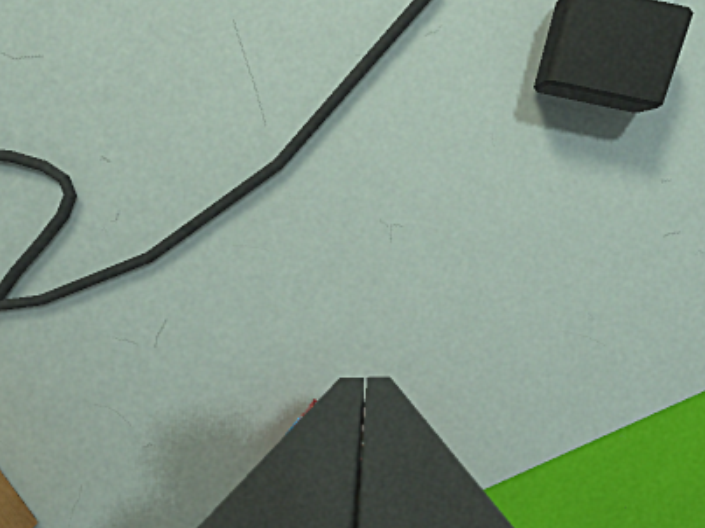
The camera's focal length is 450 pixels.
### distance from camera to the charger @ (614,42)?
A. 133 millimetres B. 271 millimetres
A

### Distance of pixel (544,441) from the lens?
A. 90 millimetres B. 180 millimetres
B

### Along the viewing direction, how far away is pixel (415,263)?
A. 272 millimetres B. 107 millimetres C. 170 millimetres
C

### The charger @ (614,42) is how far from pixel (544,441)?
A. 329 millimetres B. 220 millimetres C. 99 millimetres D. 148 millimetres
D

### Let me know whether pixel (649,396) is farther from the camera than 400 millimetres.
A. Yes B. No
B

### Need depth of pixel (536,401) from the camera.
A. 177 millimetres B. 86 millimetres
A

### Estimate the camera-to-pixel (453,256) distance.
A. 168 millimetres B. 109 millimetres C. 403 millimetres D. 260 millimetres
A

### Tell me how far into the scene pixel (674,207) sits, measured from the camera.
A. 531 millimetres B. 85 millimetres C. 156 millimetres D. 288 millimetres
C

